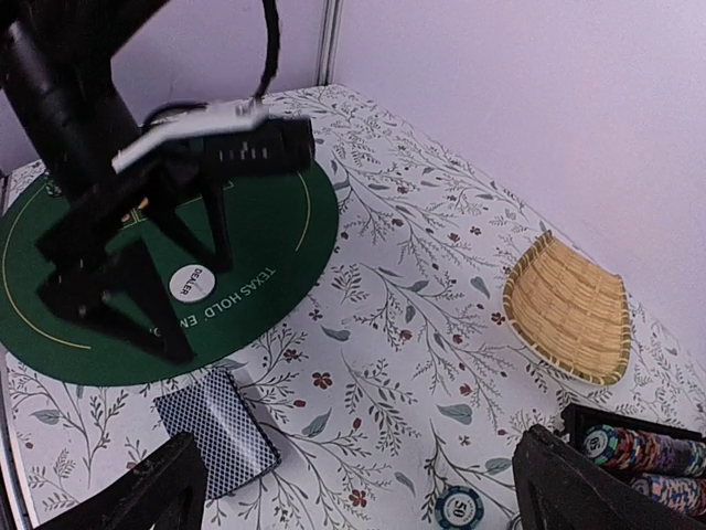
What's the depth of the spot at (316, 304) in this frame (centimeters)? 36.2cm.
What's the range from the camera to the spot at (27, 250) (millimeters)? 339mm.
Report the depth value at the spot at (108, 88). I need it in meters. 0.152m.
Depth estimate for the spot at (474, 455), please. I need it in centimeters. 27.4cm.
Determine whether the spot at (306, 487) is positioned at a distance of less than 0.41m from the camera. Yep.
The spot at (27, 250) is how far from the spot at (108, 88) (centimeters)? 34.0cm.
